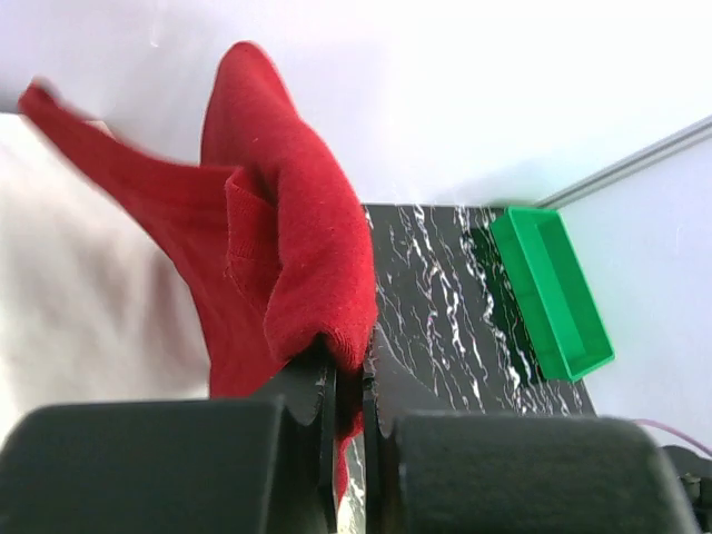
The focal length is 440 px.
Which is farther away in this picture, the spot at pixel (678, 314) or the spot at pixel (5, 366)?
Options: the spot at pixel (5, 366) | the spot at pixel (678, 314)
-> the spot at pixel (678, 314)
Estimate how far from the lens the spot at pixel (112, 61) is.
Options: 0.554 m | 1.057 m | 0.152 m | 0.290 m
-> 0.290 m
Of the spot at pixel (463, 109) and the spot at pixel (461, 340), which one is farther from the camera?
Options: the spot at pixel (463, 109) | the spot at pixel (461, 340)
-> the spot at pixel (461, 340)
